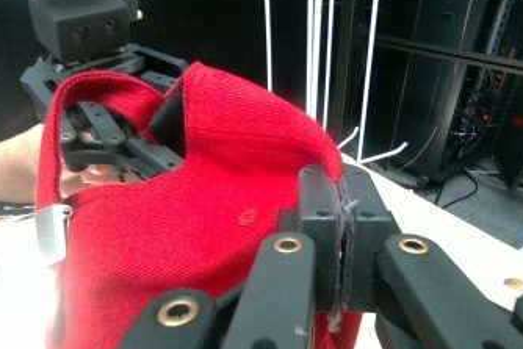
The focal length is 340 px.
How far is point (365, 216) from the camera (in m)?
0.078
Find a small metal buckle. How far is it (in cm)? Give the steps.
Location: (50, 224)
Endpoints: (53, 205), (53, 263)
Size in the image = 263 − 205 = 58 px
True size ≈ 1.9 cm
Depth = focal length × true size / size in the image = 340 × 1.9 / 58 = 11.1 cm
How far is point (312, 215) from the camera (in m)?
0.076
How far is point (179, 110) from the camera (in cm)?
16.4
